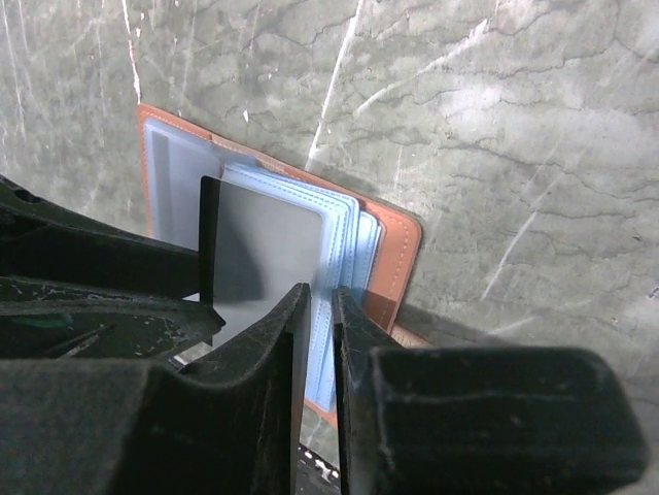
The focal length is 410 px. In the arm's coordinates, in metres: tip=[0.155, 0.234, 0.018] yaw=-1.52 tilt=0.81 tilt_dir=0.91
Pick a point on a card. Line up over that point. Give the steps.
Card: at (268, 253)
Spot straight below the gripper: (328, 290)
Gap right in the image ≈ -0.027 m
Gap up in the image ≈ 0.009 m
Image right, in the arm's axes = (cos(yaw), sin(yaw)) = (cos(-1.52), sin(-1.52)) = (0.051, -0.999)
Image up, in the arm's axes = (-sin(yaw), cos(yaw)) = (0.999, 0.051)
Move = gap right × image right + gap up × image up = -0.027 × (0.051, -0.999) + 0.009 × (0.999, 0.051) = (0.008, 0.027) m
Target = tip + move = (0.155, 0.234) + (0.008, 0.027) = (0.163, 0.261) m
Length of the move = √(0.008² + 0.027²) = 0.028 m
Lined up before the move (within 0.02 m)? 0.028 ≥ 0.02, so no
